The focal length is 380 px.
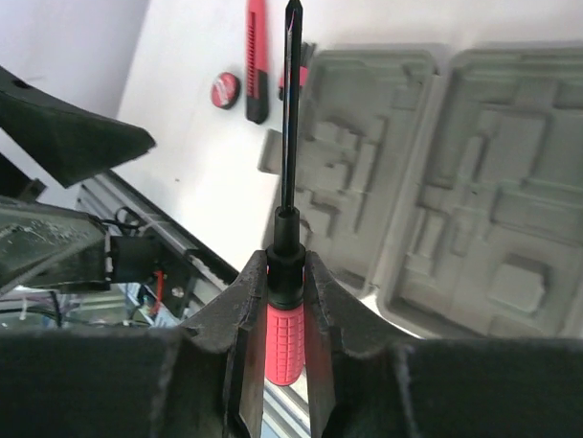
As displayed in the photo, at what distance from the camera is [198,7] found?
0.52 m

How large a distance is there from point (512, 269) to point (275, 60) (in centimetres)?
31.5

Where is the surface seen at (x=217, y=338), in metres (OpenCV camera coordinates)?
(-0.014, 0.022, 0.069)

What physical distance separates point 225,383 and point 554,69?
0.905 feet

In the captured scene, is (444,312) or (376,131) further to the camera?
(376,131)

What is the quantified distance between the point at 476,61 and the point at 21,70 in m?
0.65

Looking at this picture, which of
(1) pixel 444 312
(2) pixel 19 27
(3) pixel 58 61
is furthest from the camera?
(3) pixel 58 61

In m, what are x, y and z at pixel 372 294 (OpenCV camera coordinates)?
(0.065, 0.060, 0.299)

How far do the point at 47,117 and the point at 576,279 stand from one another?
32.9 centimetres

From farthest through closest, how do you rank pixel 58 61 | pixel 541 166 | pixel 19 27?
pixel 58 61 → pixel 19 27 → pixel 541 166

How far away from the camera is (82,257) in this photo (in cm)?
41.1

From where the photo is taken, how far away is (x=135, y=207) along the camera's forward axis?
56.6cm

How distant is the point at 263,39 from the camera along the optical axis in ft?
1.37

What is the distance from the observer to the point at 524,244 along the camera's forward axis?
0.24 metres

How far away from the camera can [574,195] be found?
22.5 cm

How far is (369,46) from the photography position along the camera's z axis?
0.34m

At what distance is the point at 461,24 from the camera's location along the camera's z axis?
0.936 ft

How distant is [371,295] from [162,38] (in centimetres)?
51.0

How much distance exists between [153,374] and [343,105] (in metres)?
0.34

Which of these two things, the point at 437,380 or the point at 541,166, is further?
the point at 541,166

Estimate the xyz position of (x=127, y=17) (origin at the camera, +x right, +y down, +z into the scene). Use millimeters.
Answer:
(-287, -353, 646)

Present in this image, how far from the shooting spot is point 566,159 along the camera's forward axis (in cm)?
22.7

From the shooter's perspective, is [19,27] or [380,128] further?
[19,27]
